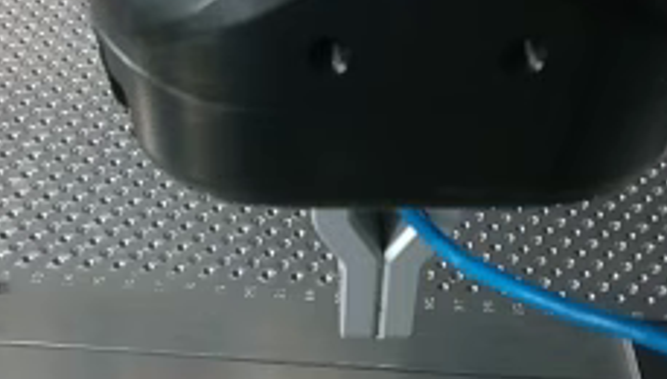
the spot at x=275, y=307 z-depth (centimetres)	57.2
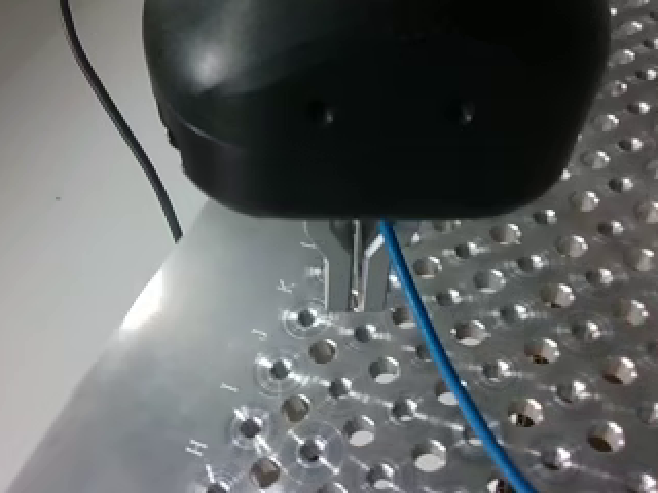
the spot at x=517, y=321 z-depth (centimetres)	18.8
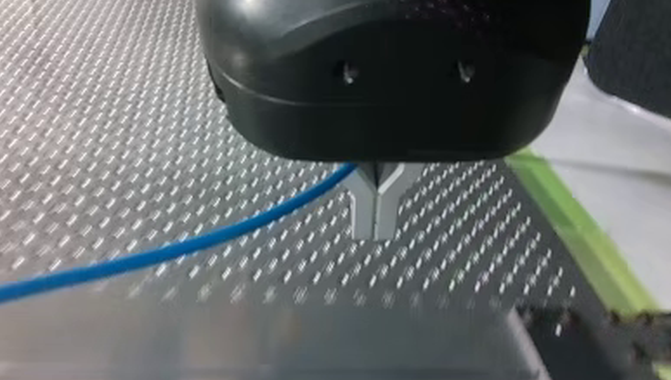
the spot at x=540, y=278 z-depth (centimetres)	40.3
